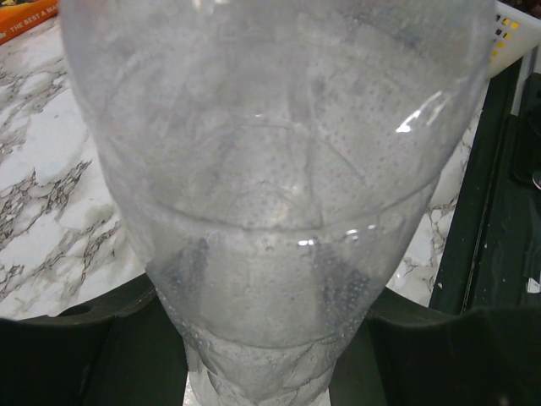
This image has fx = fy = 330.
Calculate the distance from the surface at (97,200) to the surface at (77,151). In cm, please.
Looks like 7.1 cm.

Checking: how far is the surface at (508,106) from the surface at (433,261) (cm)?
I'd say 27.0 cm.

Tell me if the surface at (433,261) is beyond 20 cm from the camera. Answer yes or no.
Yes

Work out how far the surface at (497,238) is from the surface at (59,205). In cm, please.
Around 45.7 cm.

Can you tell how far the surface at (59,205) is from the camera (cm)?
It's about 33.3 cm away.

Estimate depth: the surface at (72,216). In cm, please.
Around 32.8 cm.

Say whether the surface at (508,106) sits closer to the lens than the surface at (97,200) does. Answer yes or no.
No

